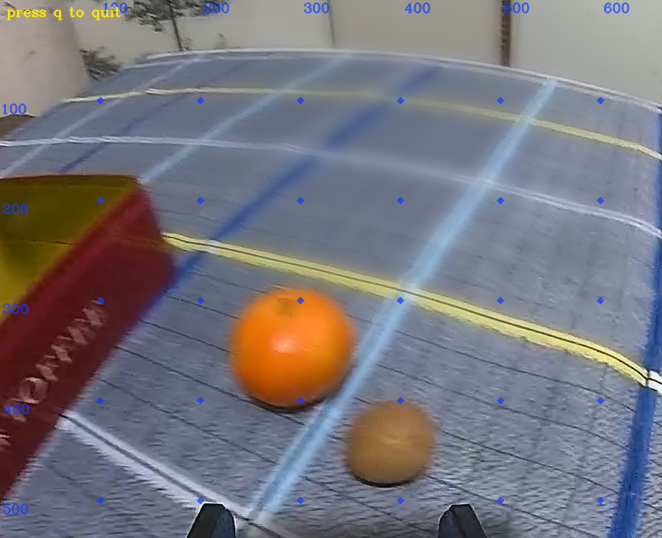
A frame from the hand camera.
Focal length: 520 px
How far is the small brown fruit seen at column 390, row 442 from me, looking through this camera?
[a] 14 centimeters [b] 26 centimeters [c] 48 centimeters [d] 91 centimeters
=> [a] 14 centimeters
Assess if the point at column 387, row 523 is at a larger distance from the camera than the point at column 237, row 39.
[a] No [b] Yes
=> [a] No
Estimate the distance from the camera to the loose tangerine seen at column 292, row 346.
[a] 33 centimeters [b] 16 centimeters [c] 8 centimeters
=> [b] 16 centimeters
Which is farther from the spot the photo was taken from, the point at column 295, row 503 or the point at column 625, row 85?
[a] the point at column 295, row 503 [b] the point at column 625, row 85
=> [b] the point at column 625, row 85
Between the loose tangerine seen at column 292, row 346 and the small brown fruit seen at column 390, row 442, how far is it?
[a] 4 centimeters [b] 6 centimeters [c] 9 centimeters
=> [a] 4 centimeters
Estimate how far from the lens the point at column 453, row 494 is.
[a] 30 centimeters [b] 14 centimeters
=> [b] 14 centimeters
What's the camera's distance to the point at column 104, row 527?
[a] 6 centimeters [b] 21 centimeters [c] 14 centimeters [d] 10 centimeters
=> [c] 14 centimeters
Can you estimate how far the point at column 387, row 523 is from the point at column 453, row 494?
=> 2 centimeters
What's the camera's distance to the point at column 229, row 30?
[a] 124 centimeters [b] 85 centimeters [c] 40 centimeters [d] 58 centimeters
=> [a] 124 centimeters
